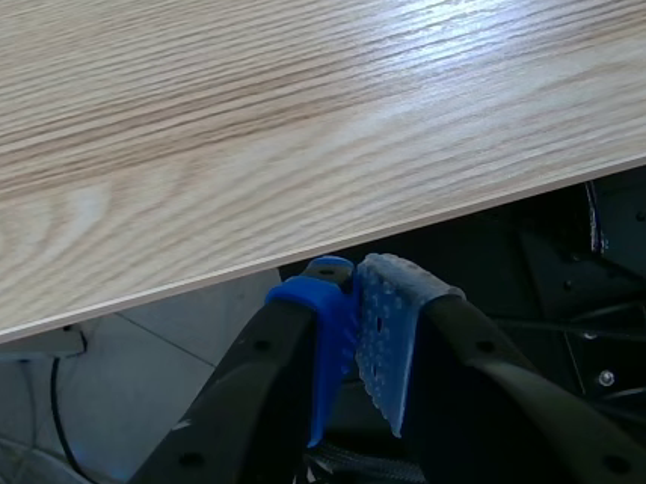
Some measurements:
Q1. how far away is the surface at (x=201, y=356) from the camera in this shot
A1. about 883 mm

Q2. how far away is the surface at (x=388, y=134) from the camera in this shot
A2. about 170 mm

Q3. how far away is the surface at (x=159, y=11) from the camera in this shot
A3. about 176 mm

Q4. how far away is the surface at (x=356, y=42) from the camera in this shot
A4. about 174 mm

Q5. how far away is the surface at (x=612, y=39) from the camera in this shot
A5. about 175 mm

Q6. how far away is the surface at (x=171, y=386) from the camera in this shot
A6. about 876 mm

